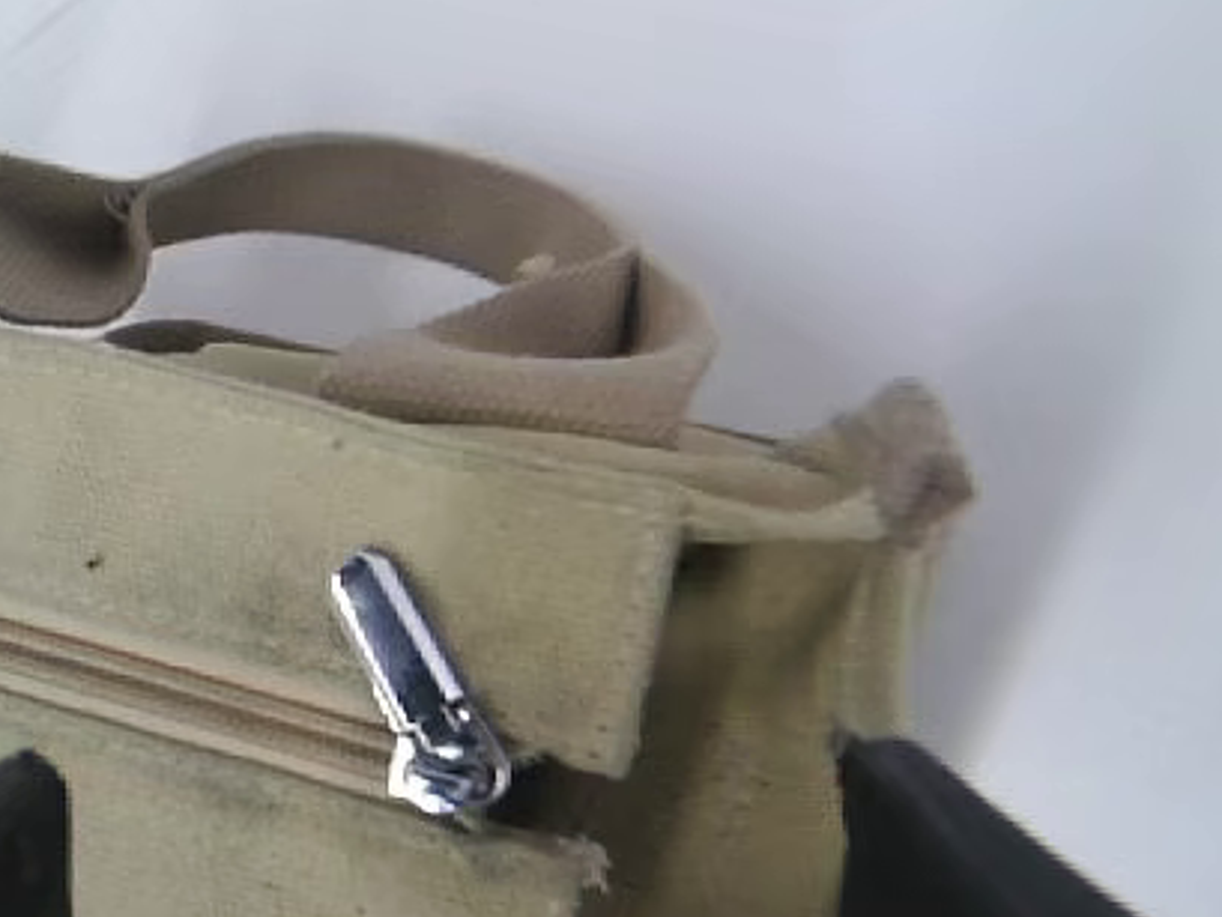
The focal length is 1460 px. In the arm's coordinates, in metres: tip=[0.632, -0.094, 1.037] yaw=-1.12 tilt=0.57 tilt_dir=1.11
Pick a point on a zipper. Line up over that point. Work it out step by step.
Zipper: at (419, 763)
Spot straight below the gripper: (692, 744)
Gap right in the picture ≈ -0.030 m
Gap up in the picture ≈ 0.000 m
Picture right, in the arm's axes = (cos(yaw), sin(yaw)) = (cos(-1.12), sin(-1.12)) = (0.436, -0.900)
Picture up, in the arm's axes = (-sin(yaw), cos(yaw)) = (0.900, 0.436)
Move = gap right * picture right + gap up * picture up = -0.030 * (0.436, -0.900) + 0.000 * (0.900, 0.436) = (-0.013, 0.027) m
Goal = tip + move = (0.632, -0.094) + (-0.013, 0.027) = (0.619, -0.067) m
Length of the move = sqrt((-0.013)^2 + 0.027^2) = 0.030 m
Lined up before the move (within 0.02 m)? 0.030 >= 0.02, so no
